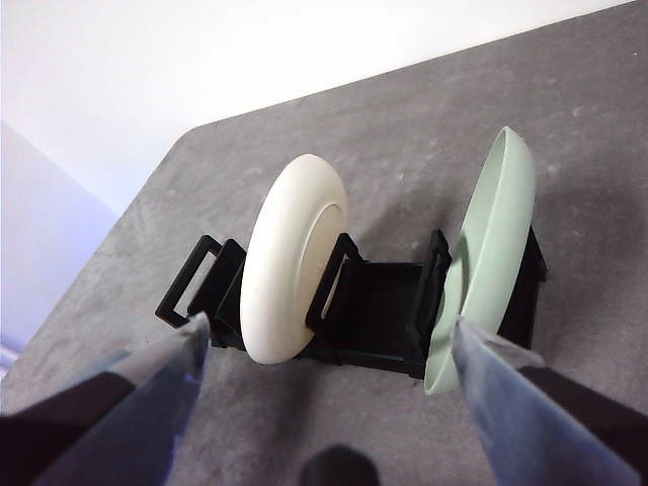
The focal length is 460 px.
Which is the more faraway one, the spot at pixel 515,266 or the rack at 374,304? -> The rack at 374,304 sits farther back.
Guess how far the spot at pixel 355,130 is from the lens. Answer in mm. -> Depth: 714 millimeters.
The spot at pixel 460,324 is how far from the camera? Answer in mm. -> Estimated at 128 millimeters.
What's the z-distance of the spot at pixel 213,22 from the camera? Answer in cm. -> I'd estimate 82.2 centimeters.
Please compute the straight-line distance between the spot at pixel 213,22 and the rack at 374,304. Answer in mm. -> Best guess: 627 millimeters.
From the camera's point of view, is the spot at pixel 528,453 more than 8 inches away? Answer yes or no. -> No.
